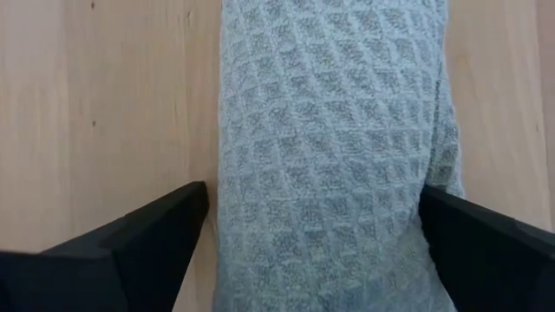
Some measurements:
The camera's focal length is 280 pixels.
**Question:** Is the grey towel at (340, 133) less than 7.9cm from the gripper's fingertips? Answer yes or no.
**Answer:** Yes.

